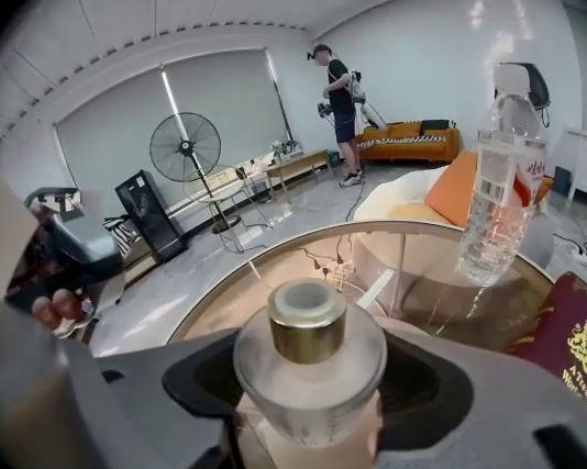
Input: Looking at this photo, is pixel column 175, row 229 farther from the camera than the fan? Return a boolean.
Output: True
Input: Let me know the depth of pixel column 392, row 104. Answer in a sentence.
Output: In camera coordinates, pixel column 392, row 104 has a depth of 2.13 meters.
Input: What's the distance from my viewpoint to pixel column 440, row 235? Answer in a sentence.
Output: Pixel column 440, row 235 lies at roughly 0.24 meters from the camera.
